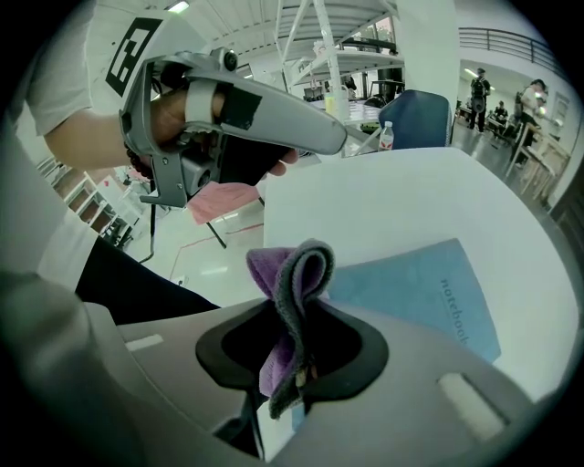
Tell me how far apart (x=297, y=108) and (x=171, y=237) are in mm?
2188

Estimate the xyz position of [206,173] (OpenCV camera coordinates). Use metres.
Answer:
(-0.077, -0.050, 0.105)

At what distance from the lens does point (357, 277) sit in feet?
0.412

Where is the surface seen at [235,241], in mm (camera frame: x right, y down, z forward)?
(-507, 92, 1159)

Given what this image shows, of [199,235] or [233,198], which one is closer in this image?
[233,198]

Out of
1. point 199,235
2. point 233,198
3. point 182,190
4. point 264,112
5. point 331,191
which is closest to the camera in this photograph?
point 264,112

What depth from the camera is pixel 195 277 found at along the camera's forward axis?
41.19 inches

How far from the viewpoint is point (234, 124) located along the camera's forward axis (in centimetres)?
6.3

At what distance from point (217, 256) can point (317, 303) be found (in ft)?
4.071

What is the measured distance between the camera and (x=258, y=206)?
1.342 m

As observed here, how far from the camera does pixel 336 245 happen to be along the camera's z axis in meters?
0.157

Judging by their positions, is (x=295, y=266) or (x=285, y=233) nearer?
(x=295, y=266)

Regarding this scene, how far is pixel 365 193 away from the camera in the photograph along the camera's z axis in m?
0.198

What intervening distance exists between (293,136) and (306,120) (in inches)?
0.46

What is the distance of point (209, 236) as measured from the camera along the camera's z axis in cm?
128.0

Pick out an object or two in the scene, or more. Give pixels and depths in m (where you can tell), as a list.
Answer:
- notebook (419,292)
- folded cloth (295,275): 0.095 m

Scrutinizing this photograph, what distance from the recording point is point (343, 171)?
0.247 metres

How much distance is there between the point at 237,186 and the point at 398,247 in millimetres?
906
